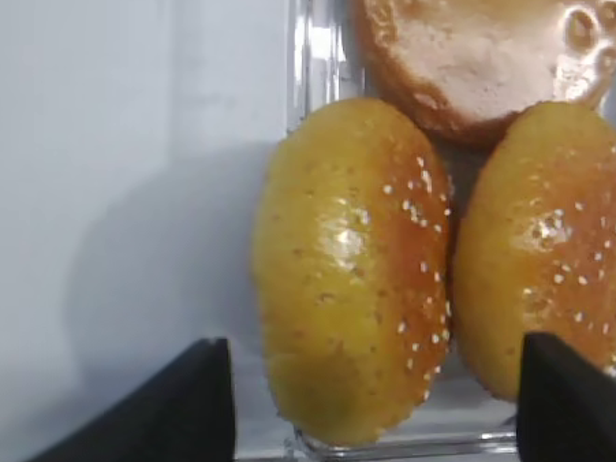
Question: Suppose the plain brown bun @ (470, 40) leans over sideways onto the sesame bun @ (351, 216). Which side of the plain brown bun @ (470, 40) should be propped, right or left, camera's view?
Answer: left

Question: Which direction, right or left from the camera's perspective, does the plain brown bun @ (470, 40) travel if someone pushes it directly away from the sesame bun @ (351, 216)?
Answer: right

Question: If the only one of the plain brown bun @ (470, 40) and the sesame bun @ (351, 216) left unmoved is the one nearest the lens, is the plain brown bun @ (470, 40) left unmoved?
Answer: no

